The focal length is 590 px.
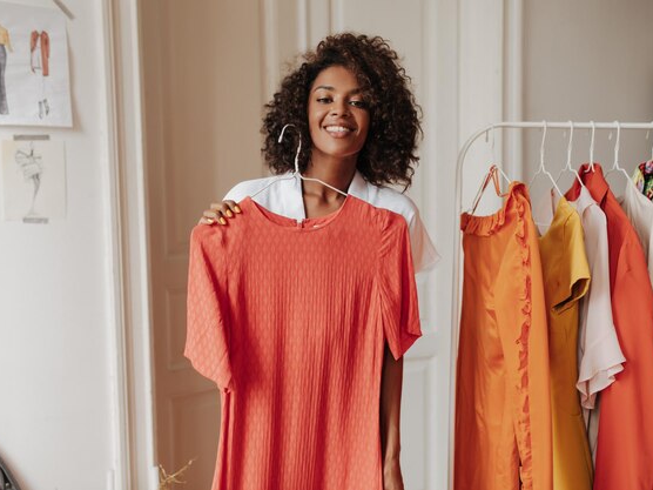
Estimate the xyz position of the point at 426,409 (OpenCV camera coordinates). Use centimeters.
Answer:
(37, 61, 218)

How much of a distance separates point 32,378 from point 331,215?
0.88 m

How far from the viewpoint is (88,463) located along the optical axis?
1.48 m

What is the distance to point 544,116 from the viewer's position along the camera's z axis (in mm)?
2074

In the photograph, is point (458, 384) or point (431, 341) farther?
point (431, 341)

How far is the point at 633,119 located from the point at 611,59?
10.1 inches

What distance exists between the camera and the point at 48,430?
56.7 inches

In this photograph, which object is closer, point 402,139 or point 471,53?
point 402,139

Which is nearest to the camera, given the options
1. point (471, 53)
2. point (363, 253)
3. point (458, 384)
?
point (363, 253)

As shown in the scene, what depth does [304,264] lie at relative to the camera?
1.06 m

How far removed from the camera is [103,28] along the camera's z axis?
1395mm

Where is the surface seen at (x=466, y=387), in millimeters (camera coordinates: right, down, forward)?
(332, 336, 1379)

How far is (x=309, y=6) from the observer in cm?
193

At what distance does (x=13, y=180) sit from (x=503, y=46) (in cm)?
152

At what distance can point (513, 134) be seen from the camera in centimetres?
197

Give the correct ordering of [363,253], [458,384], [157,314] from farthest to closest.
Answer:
[157,314], [458,384], [363,253]

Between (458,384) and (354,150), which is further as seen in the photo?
(458,384)

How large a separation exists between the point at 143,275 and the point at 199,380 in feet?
1.60

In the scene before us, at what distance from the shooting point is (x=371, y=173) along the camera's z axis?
1204 mm

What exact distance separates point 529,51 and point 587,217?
0.93m

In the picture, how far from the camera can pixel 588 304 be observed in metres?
1.28

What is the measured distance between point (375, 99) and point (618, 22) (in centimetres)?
159

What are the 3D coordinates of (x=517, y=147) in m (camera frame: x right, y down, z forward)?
(0.65, -0.33, 1.99)
